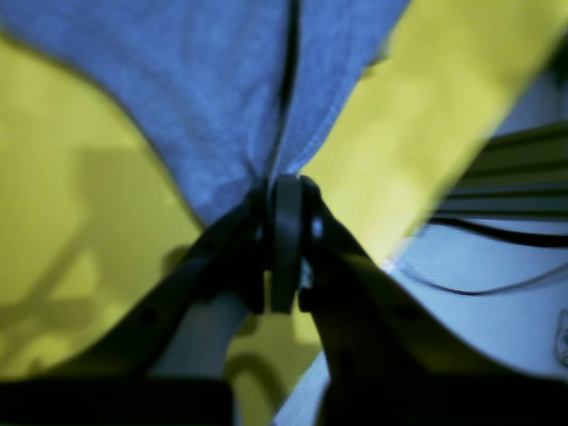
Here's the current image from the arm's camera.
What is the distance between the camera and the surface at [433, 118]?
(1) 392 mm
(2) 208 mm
2
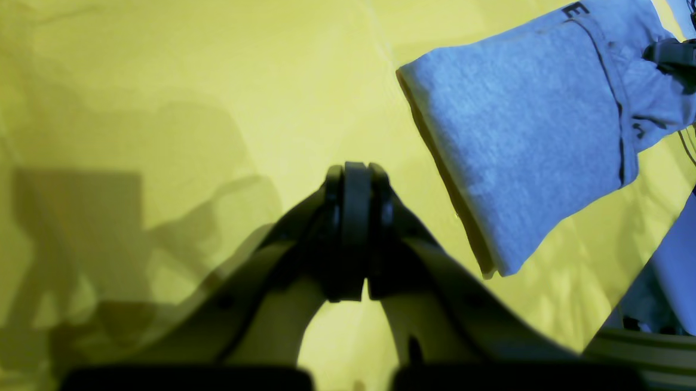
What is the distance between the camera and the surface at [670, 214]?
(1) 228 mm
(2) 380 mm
2
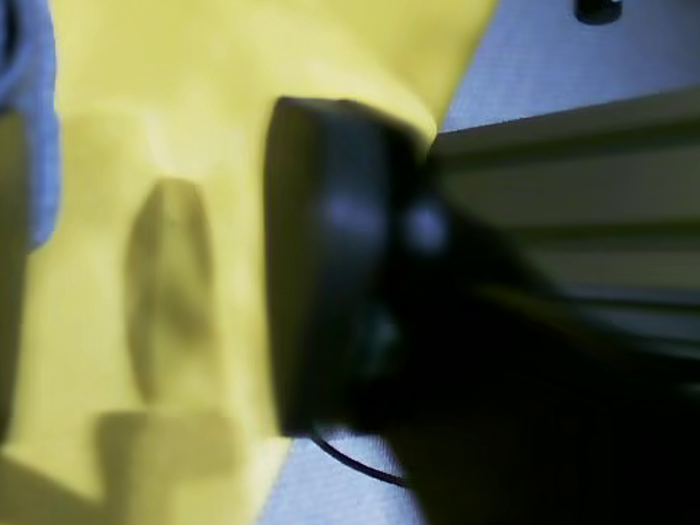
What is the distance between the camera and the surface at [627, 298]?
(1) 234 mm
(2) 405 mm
1
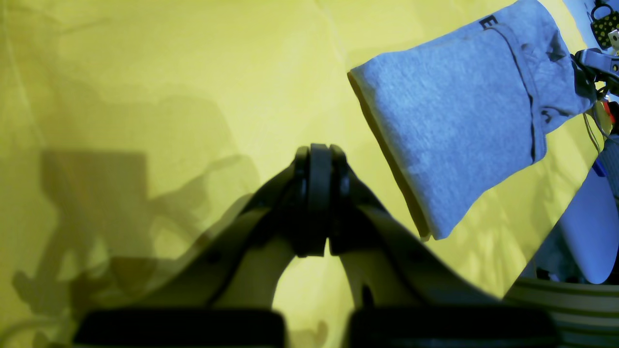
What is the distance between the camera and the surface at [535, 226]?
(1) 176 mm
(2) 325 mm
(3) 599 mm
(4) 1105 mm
2
